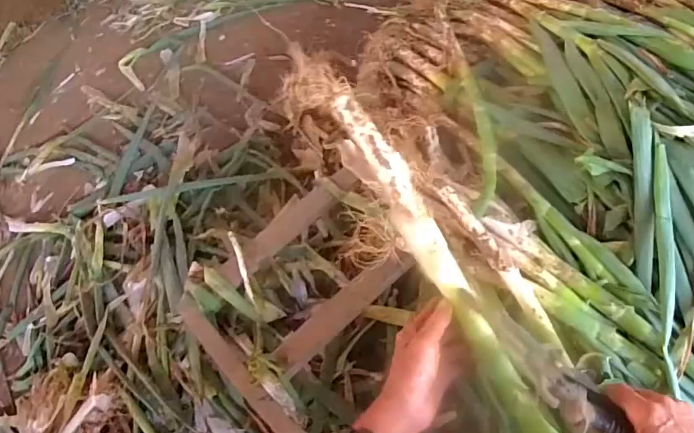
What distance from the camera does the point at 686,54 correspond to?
60.0cm

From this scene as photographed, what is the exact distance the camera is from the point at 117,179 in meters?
1.308

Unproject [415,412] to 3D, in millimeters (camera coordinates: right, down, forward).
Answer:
(59, 182, 444)

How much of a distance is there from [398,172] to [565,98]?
1.064 ft

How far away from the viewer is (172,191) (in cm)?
122.6

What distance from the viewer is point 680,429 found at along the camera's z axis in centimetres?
35.4

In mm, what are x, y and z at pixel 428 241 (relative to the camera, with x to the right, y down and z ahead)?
(80, 24, 492)

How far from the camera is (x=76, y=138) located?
4.880ft

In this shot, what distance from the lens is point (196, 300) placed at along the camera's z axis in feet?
2.459

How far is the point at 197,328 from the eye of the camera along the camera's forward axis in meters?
0.735

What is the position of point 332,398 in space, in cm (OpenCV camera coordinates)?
(-3.8, 34.7, 93.2)

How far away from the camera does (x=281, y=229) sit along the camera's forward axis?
31.61 inches

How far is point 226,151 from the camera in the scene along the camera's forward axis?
137.2cm
